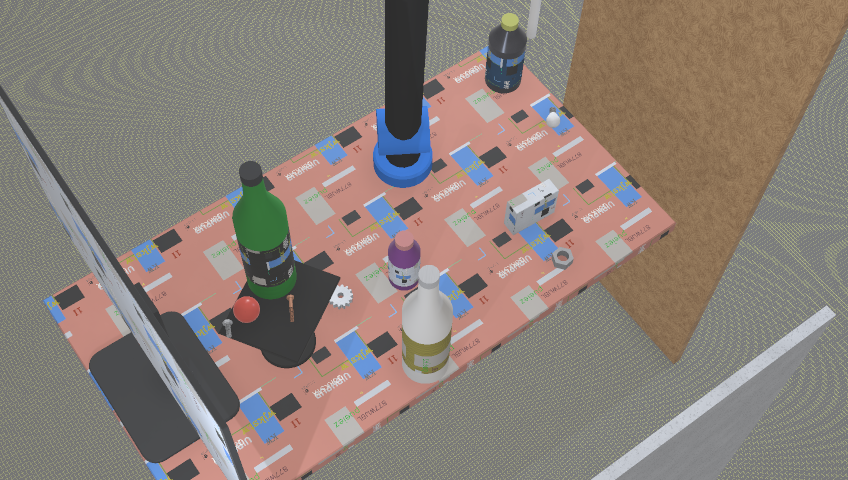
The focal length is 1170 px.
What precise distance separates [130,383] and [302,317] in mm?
313

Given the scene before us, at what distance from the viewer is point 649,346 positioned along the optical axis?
289.3 cm

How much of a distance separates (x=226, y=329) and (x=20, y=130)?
0.416m

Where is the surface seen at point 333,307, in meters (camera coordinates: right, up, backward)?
(-0.150, -0.112, -1.940)

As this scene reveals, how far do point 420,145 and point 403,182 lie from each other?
96 millimetres

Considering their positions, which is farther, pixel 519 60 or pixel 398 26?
pixel 519 60

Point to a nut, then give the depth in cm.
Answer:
(562,253), 199.1 cm

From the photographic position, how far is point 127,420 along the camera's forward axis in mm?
1826

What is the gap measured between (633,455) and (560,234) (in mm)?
471

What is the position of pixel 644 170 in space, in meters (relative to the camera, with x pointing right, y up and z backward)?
(0.470, 0.148, -2.497)

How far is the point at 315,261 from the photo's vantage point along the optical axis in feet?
6.507

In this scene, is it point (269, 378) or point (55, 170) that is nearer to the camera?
point (55, 170)

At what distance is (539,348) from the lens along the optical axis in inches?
113.58

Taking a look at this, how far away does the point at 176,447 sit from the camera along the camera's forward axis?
180.5cm

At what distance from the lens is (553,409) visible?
9.205 feet

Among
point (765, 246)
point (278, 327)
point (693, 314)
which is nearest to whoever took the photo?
point (278, 327)

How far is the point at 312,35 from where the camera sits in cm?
336.3

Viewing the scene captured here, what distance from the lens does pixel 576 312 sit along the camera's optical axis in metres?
2.936
